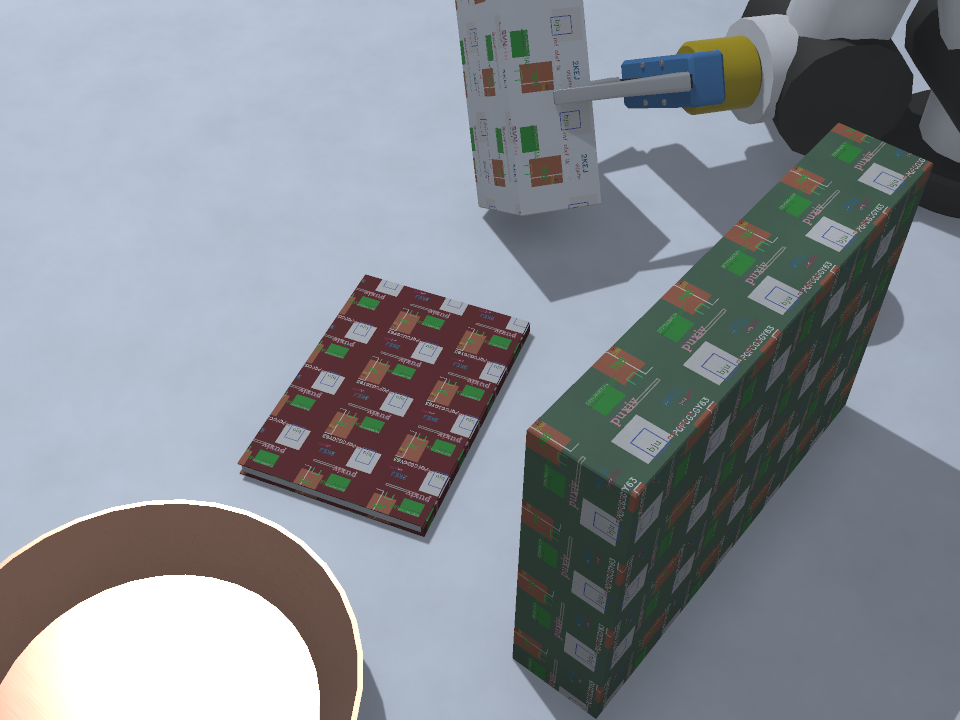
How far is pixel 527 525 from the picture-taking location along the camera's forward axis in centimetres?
59.3

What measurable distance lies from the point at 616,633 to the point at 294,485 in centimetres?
25.9

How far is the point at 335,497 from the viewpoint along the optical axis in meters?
0.76

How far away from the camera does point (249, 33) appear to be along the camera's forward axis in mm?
1144

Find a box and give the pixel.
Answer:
(702, 414)

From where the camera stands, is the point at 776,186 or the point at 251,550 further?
the point at 251,550

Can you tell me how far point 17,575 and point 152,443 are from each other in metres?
0.14

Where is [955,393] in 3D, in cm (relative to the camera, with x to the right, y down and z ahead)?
(33.6, 2.4, 84.2)

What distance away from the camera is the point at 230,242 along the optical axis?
941 millimetres

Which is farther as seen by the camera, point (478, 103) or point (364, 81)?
point (364, 81)

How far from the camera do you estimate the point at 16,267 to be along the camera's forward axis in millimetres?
919

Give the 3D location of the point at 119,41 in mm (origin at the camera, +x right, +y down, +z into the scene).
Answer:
(-343, -303, 1132)

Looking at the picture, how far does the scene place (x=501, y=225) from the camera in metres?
0.96

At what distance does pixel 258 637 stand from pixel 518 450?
213mm

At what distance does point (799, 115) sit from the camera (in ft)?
3.07

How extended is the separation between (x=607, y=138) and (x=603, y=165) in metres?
0.04

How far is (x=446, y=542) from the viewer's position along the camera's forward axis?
0.75m

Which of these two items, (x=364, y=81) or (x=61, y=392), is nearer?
(x=61, y=392)
